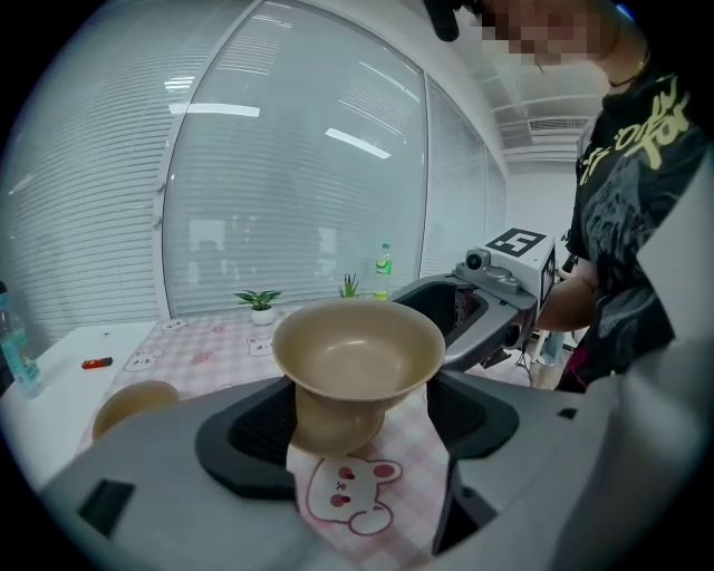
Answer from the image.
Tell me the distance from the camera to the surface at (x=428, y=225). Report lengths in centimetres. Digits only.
89.7
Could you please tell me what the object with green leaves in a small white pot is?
A potted plant
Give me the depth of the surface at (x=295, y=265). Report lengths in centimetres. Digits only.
56.4
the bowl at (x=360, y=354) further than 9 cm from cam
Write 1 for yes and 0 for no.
1
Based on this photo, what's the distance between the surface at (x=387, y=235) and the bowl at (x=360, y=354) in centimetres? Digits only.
71.6
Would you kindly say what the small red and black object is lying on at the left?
The white table
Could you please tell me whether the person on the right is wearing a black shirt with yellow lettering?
Yes, they are
